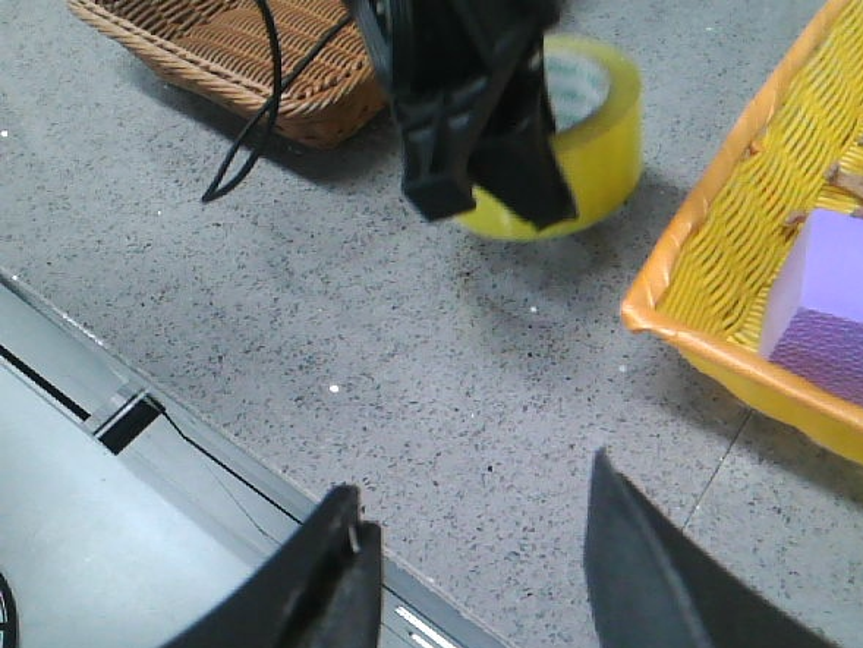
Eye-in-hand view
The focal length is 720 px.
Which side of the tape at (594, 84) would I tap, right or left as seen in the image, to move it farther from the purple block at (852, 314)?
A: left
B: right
B: right

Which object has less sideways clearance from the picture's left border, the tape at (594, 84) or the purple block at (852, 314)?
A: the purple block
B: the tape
B: the tape

